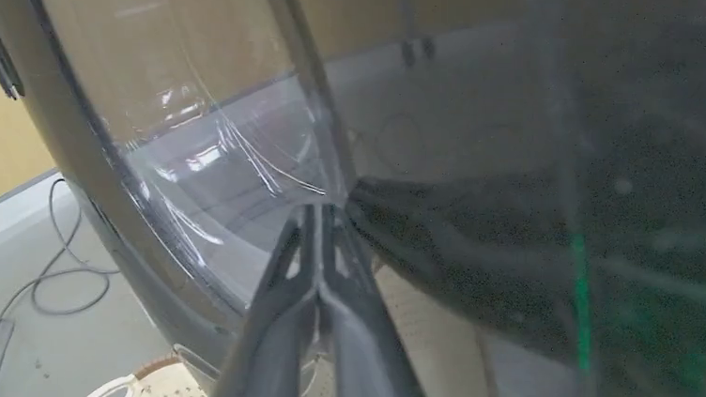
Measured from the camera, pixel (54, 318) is 760 mm away.
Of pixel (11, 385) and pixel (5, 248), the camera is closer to pixel (11, 385).
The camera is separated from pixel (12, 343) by 720 mm.
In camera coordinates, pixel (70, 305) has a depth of 783 mm.
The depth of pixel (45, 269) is 861 mm.
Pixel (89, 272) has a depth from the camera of 847 mm.
